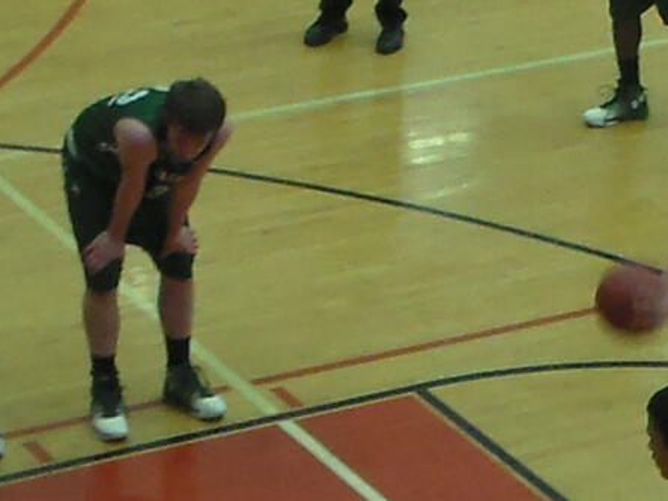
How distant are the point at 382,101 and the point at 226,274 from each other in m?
3.47

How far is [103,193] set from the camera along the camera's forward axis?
53.9ft

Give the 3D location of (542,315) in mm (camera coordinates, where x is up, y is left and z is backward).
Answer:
(-253, -815, -18715)

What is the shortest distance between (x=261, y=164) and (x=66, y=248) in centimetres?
182

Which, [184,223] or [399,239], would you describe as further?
[399,239]

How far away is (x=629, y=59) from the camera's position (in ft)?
73.0

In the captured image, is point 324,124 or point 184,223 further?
point 324,124

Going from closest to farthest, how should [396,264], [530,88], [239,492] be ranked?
[239,492] → [396,264] → [530,88]

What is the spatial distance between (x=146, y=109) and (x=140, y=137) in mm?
390

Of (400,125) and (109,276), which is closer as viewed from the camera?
(109,276)

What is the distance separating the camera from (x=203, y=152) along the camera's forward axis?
15.9 m

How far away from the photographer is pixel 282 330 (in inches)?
728

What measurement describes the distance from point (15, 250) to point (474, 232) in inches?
77.1

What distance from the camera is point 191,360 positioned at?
58.4 ft

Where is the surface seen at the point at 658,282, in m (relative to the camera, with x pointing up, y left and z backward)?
(-0.09, -0.95, -14.07)

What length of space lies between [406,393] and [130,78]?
5501mm

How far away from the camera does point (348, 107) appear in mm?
22507

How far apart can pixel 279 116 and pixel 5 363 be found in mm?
4544

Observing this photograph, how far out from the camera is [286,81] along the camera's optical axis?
22974mm

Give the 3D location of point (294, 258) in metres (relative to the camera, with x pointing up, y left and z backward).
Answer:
(-0.03, 0.16, -19.60)

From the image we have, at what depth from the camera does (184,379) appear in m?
17.2

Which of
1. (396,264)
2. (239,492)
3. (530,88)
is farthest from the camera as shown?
(530,88)

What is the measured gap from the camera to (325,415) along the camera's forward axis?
17263 millimetres
